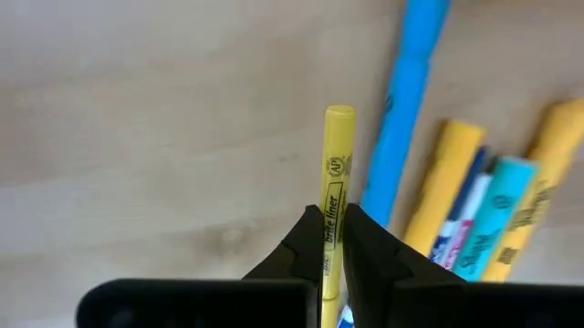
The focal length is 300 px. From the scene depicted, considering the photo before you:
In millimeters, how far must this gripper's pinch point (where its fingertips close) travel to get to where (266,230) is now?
79

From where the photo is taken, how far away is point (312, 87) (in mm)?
149

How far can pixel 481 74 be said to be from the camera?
0.152 metres

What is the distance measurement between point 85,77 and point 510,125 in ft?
0.736

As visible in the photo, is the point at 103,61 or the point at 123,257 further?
the point at 123,257

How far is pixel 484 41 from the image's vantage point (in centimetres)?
14.6

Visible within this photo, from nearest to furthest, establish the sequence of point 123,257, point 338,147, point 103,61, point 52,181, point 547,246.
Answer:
point 338,147
point 103,61
point 52,181
point 123,257
point 547,246

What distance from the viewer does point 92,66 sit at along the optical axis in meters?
0.138

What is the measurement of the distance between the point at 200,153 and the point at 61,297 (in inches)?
5.56

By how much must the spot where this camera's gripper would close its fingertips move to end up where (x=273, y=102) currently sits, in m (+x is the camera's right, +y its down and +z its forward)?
(-0.021, -0.052, 0.041)

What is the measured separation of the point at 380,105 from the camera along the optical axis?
15.5 cm

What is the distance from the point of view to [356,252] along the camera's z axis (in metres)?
0.068

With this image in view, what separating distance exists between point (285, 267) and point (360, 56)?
11.8 cm

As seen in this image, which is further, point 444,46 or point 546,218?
point 546,218

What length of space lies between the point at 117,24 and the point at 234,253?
138 millimetres

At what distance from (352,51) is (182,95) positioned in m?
0.087

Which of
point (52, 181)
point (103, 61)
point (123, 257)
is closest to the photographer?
point (103, 61)

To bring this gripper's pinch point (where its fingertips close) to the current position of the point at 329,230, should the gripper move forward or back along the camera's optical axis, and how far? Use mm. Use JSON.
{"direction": "back", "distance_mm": 26}

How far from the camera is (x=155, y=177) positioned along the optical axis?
16.2 cm

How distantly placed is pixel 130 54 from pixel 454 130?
0.164 metres

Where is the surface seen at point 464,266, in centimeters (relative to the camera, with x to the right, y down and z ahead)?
(10.8, 6.3, 18.5)

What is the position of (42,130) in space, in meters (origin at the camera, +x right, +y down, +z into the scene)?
(-0.128, -0.018, 0.148)

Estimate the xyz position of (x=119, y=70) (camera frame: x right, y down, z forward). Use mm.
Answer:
(-83, -46, 140)

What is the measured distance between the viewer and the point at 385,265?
0.203ft

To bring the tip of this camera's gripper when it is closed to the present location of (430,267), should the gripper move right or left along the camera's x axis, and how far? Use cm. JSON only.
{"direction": "right", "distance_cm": 1.8}

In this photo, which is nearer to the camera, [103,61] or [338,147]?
[338,147]

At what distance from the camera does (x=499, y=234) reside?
174 mm
